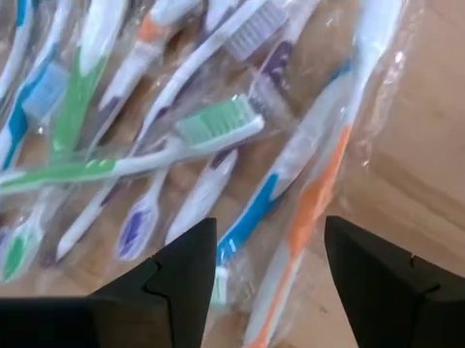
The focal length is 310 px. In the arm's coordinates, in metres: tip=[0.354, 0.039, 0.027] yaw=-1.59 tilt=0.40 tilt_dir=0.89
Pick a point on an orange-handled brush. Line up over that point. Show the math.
Orange-handled brush: at (303, 227)
Where the gripper would land: (293, 207)
Error right in the image ~ 0.005 m
Error up in the image ~ -0.008 m
Image right, in the arm's axes = (cos(yaw), sin(yaw)) = (cos(-1.59), sin(-1.59)) = (-0.019, -1.000)
Image up, in the arm's axes = (-sin(yaw), cos(yaw)) = (1.000, -0.019)
Move = error right * image right + error up * image up = 0.005 * (-0.019, -1.000) + (-0.008) * (1.000, -0.019) = (-0.008, -0.005) m
Goal = tip + move = (0.354, 0.039) + (-0.008, -0.005) = (0.346, 0.034) m
Length of the move = sqrt((-0.008)**2 + (-0.005)**2) = 0.009 m
Lined up already (within 0.02 m)? 0.009 < 0.02, so yes
